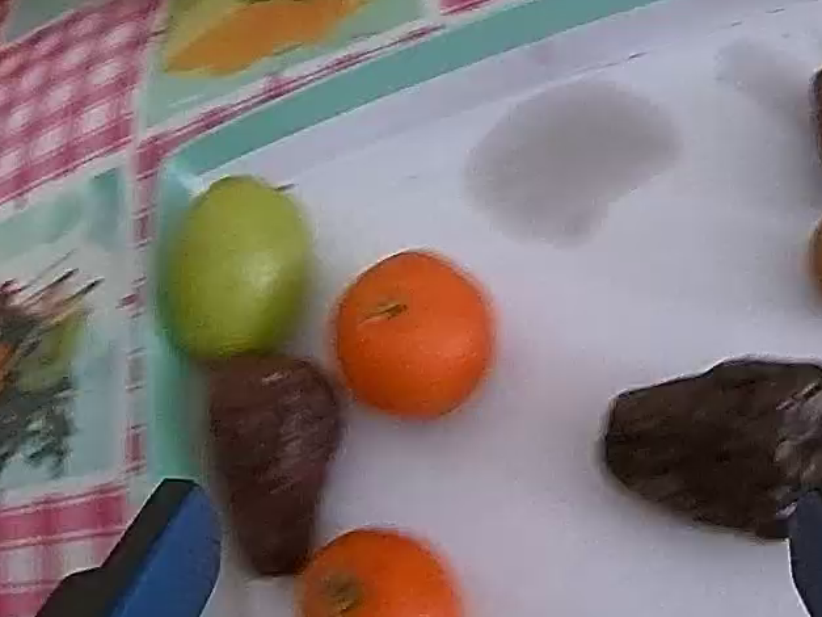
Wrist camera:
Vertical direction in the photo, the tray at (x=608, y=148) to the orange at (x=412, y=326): down.
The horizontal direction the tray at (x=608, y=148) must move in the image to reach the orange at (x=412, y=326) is left.
